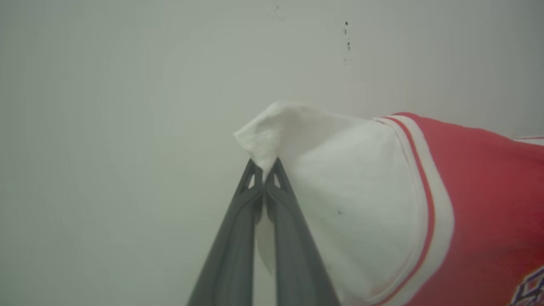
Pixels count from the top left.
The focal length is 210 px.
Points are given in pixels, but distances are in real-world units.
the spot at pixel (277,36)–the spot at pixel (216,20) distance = 80 mm
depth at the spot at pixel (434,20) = 277 mm
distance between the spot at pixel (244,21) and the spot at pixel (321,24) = 104 mm
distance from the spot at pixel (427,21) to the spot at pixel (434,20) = 11 mm
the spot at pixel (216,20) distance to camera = 265 mm
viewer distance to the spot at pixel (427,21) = 278 mm
